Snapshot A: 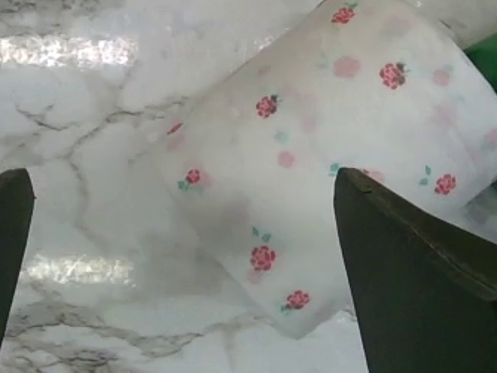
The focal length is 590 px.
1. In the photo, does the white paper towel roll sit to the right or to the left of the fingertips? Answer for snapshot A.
Right.
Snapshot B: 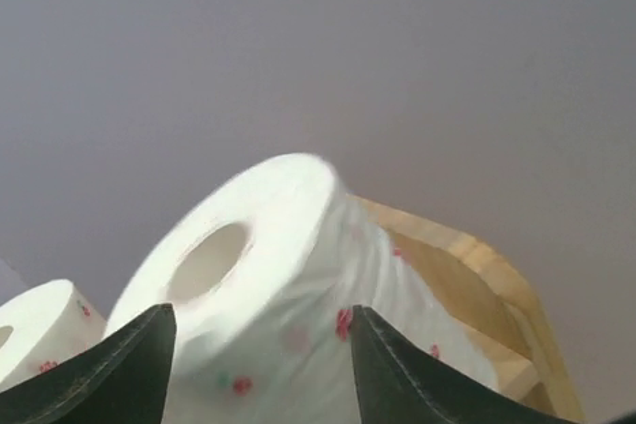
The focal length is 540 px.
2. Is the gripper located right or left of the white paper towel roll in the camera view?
Right.
